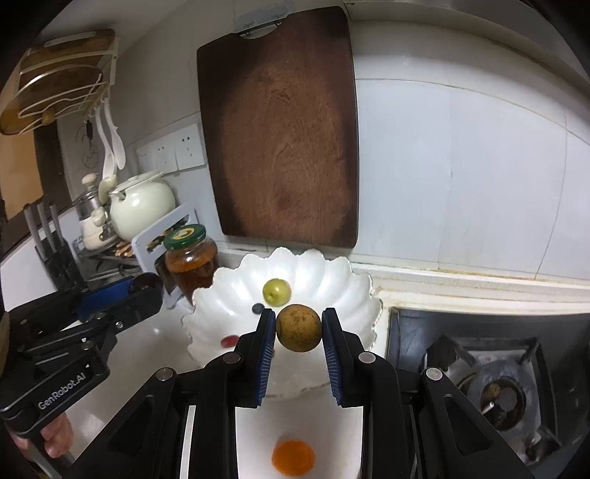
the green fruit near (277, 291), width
That'd be about 5 centimeters.
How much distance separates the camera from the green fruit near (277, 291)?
Depth: 36 centimeters.
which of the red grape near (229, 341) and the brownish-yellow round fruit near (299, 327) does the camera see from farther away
The farther one is the red grape.
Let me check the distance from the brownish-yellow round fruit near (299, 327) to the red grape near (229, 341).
Somewhere around 24 centimeters.
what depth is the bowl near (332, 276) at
It's about 39 centimeters away.
